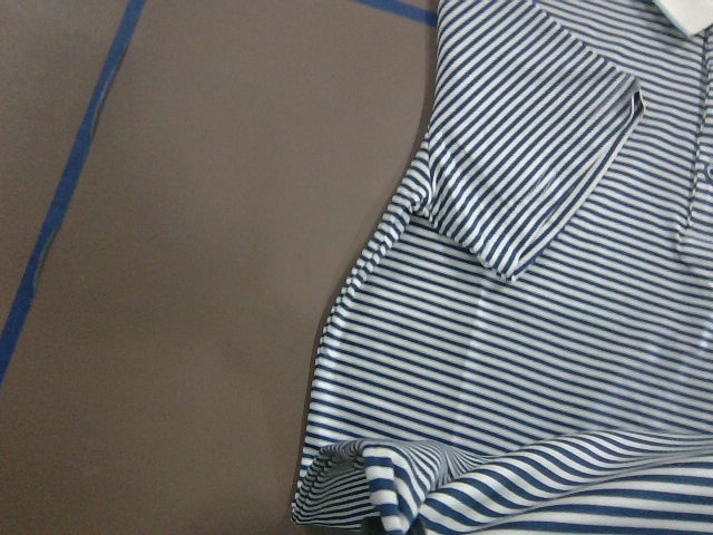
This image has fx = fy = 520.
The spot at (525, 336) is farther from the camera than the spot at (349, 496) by 96 mm.
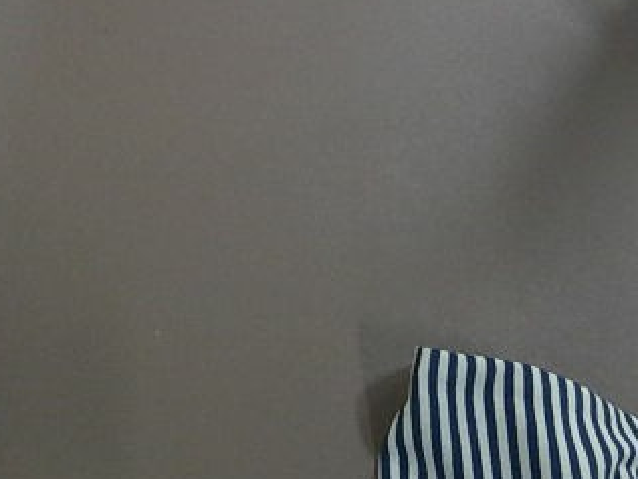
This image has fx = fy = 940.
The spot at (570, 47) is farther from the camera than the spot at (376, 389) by 94 mm.
